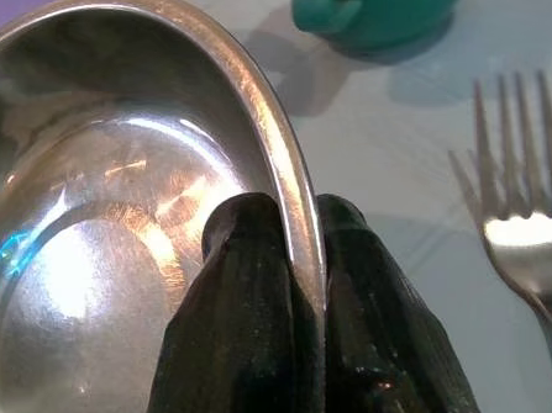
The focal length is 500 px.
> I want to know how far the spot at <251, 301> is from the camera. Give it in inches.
roughly 2.5 inches
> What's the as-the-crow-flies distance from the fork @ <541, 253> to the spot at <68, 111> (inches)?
roughly 5.4 inches
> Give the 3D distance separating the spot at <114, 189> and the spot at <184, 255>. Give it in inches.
roughly 1.3 inches
